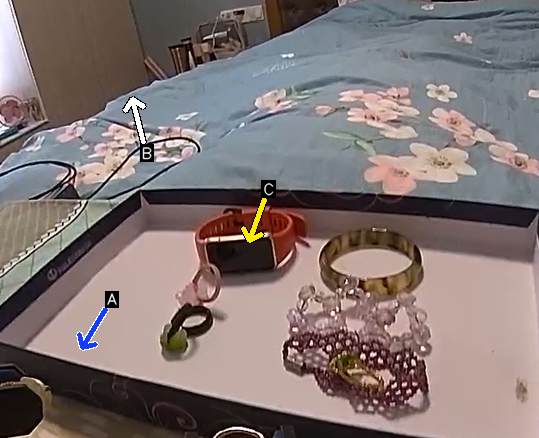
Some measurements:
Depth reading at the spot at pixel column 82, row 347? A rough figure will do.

about 269 millimeters

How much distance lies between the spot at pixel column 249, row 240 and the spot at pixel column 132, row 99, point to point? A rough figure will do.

about 1156 millimeters

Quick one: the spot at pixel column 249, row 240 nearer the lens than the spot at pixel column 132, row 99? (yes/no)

yes

